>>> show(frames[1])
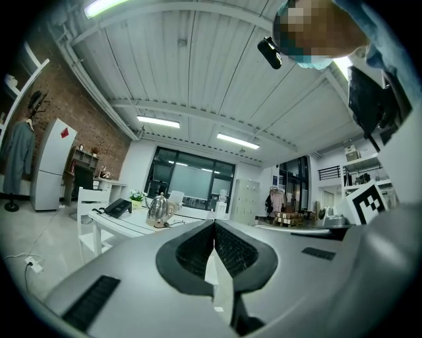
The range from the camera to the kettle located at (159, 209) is 2.0 ft.
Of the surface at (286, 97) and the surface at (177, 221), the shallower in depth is the surface at (177, 221).
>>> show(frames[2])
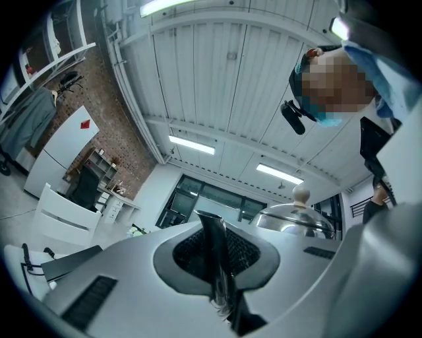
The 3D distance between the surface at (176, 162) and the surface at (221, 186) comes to 6.5 ft.
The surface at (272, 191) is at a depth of 10.8 ft.
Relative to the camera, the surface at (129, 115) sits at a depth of 6.3 ft.
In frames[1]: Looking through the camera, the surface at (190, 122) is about 8.7 ft away.
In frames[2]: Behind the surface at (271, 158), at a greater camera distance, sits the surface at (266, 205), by 4.3 ft.
